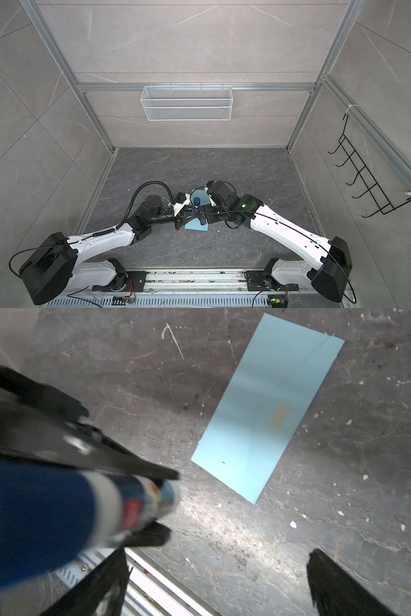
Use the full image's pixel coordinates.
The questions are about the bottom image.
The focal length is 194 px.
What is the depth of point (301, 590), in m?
0.235
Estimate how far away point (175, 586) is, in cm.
28.8
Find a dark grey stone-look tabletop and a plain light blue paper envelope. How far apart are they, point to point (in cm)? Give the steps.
Dark grey stone-look tabletop: at (403, 483), depth: about 21.1 cm
Plain light blue paper envelope: at (268, 405), depth: about 25.9 cm
Difference across the image: about 16.1 cm
Depth difference = 25.9 - 21.1 = 4.8 cm
Straight-line distance = sqrt(difference across the image^2 + depth difference^2) = sqrt(16.1^2 + 4.8^2) = 16.8 cm
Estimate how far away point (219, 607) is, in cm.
26.6
